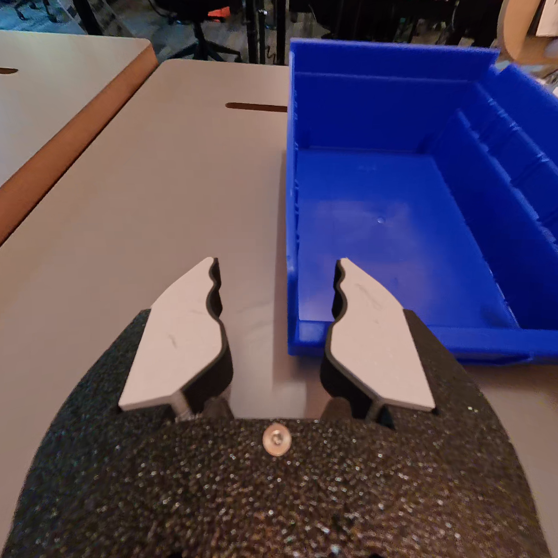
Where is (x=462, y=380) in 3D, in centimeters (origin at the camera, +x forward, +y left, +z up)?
(6.5, -5.1, -2.8)

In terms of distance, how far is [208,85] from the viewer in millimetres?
406

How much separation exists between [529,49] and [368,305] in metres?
0.39

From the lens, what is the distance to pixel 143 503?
0.04 metres

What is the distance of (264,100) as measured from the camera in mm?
385

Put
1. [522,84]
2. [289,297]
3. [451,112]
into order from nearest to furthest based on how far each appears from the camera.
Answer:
1. [289,297]
2. [522,84]
3. [451,112]

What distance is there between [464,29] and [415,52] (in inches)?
70.77

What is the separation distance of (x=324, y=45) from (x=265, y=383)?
322mm

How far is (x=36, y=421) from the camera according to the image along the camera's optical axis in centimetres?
15.4

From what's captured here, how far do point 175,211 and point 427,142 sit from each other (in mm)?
328

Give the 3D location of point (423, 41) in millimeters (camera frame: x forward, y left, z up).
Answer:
(2312, -1431, 2349)

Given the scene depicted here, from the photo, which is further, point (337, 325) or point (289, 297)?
point (289, 297)

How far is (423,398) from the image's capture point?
61 millimetres

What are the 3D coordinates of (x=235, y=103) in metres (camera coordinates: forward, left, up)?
(0.379, 0.070, 0.285)

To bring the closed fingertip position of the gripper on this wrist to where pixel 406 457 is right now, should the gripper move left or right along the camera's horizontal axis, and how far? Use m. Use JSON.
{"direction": "right", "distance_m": 0.026}

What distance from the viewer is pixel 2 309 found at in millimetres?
192

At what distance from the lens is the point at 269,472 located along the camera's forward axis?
44 millimetres

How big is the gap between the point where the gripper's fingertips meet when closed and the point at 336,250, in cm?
10.5

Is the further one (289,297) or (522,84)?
(522,84)

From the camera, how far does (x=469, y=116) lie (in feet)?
0.85

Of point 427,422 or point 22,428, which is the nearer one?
point 427,422

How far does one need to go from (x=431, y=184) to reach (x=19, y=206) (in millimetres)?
460

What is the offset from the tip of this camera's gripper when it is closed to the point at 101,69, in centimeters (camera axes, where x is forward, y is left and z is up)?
(22.6, 27.9, 32.0)

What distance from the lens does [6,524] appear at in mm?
129

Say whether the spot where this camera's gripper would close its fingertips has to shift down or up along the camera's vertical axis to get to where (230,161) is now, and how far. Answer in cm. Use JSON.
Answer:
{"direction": "up", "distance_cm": 14.0}

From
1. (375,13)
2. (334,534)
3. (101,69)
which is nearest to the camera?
(334,534)

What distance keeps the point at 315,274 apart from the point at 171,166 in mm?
231
